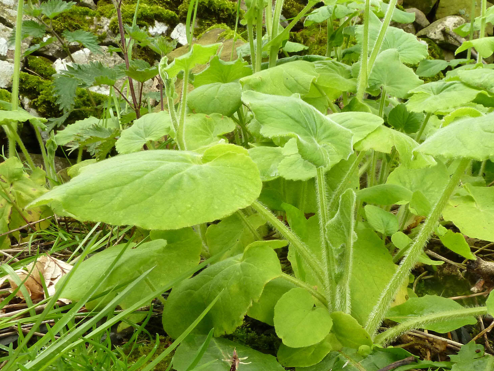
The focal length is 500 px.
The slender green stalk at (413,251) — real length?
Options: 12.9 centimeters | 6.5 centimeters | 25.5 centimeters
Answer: 12.9 centimeters
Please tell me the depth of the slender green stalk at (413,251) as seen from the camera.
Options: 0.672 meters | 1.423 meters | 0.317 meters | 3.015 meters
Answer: 0.317 meters
